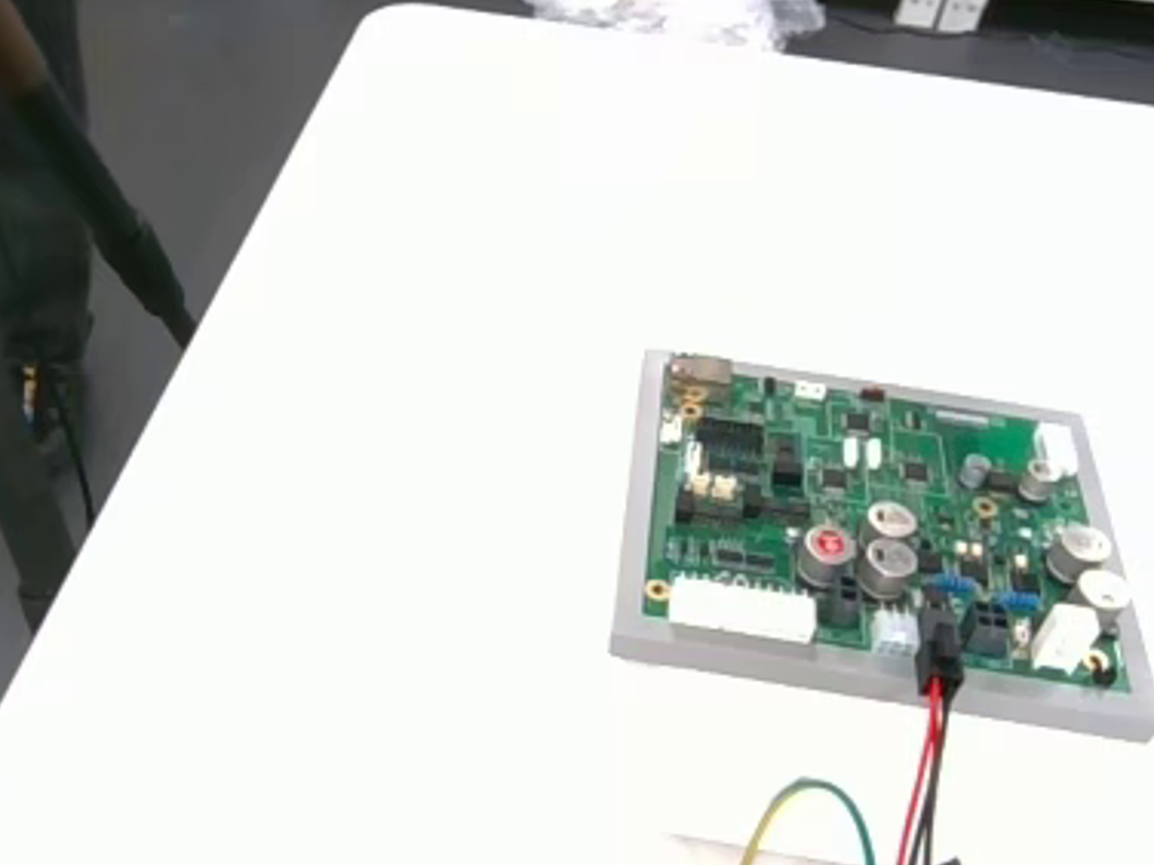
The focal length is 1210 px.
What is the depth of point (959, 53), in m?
2.408
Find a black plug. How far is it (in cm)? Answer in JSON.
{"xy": [940, 651], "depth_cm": 42.1}
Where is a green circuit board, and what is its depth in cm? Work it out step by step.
Pixel: (735, 483)
Edge pixels: (655, 482), (1061, 551)
Size in pixels = √((1061 − 655)² + (551 − 482)²) = 412 px
True size ≈ 15.9 cm
Distance from the camera = focal length × true size / size in pixels = 1210 × 15.9 / 412 = 46.7 cm
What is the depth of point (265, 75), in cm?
214.2
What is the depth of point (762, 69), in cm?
101.8
